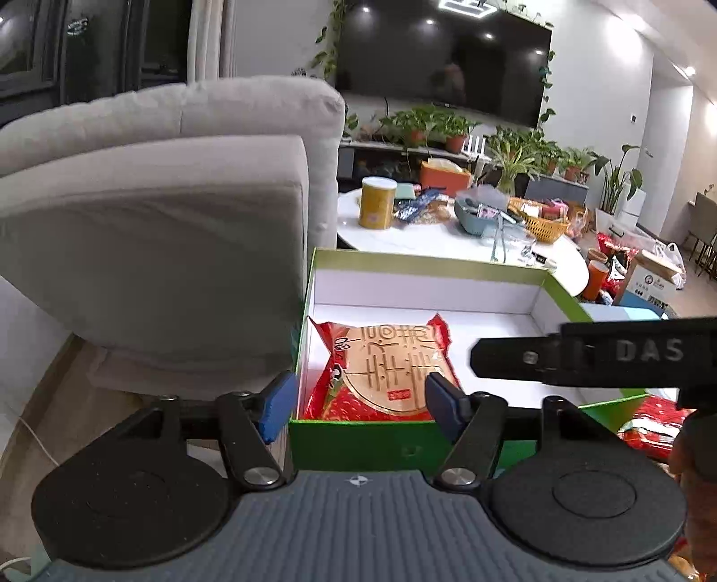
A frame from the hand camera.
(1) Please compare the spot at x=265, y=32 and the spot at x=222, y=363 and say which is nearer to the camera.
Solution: the spot at x=222, y=363
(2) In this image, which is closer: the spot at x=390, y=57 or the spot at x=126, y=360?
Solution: the spot at x=126, y=360
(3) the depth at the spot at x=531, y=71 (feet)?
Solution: 6.0 feet
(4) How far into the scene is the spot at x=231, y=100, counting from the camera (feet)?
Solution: 1.0 feet
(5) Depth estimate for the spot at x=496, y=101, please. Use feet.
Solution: 6.5 feet
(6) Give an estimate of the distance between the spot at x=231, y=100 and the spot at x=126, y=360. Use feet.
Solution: 2.1 feet
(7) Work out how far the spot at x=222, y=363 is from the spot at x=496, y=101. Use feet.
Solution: 8.0 feet
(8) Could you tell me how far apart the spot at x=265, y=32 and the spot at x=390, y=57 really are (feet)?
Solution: 2.8 feet
